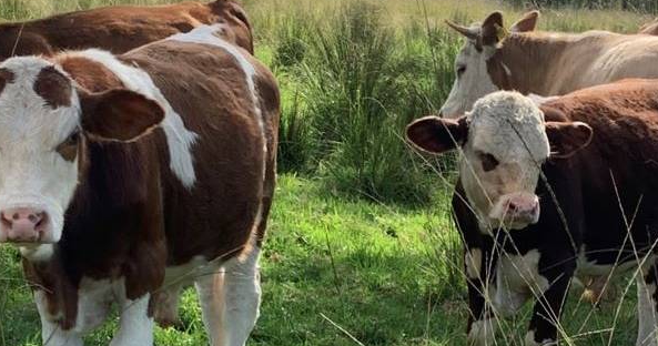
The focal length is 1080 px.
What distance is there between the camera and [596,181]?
5.00 meters

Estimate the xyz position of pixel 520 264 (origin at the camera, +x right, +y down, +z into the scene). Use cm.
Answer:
(86, 41, 480)

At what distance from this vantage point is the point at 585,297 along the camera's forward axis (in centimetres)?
667

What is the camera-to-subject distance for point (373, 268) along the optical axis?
6.94 metres

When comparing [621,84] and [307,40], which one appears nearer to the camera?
[621,84]

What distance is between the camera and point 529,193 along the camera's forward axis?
451 centimetres

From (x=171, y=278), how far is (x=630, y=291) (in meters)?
3.54

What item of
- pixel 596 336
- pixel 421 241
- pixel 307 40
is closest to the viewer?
pixel 596 336

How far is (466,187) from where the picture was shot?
15.9 ft

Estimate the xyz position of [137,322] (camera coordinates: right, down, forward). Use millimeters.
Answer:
(-727, 566, 4081)

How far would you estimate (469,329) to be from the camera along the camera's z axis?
4.99 m

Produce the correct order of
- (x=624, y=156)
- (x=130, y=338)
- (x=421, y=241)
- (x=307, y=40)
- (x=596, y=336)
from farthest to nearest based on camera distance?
1. (x=307, y=40)
2. (x=421, y=241)
3. (x=596, y=336)
4. (x=624, y=156)
5. (x=130, y=338)

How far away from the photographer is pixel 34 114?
11.9ft

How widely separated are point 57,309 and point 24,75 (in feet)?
2.88

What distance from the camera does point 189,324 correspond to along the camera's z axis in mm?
5973

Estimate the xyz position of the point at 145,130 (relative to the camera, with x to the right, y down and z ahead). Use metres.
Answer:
(-0.65, -0.15, 3.85)

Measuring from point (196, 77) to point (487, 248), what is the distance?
1525mm

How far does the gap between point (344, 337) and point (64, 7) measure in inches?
365

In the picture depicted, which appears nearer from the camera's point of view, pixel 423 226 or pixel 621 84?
pixel 621 84

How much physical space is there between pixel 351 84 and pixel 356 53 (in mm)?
533

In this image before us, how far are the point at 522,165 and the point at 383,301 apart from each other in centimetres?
208

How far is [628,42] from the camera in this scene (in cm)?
829
